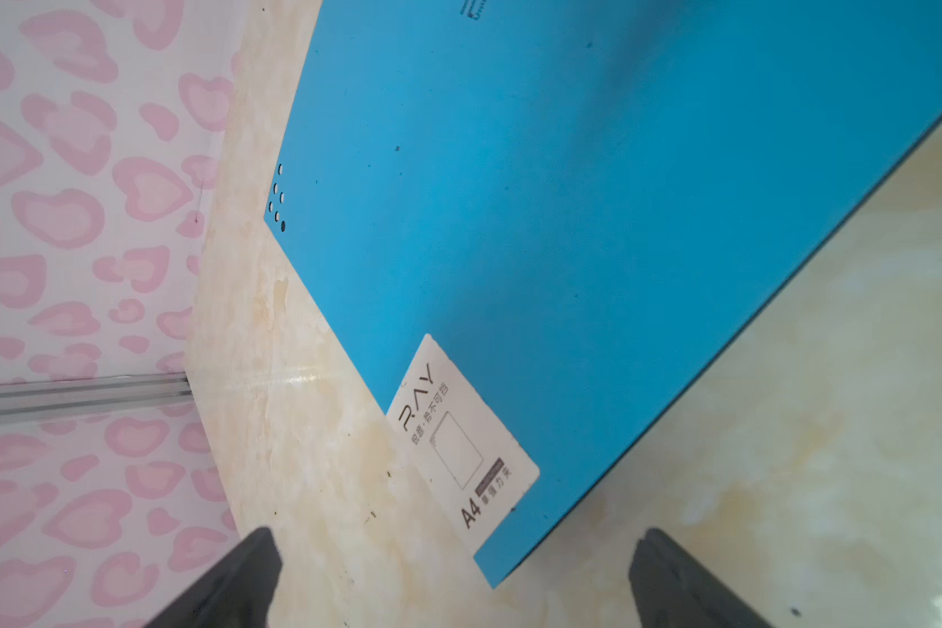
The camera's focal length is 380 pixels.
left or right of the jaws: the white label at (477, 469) Right, judging by the image.
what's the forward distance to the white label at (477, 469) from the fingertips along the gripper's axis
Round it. 6 cm ahead.
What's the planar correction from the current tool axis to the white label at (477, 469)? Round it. Move 1 cm to the right and 4 cm down.
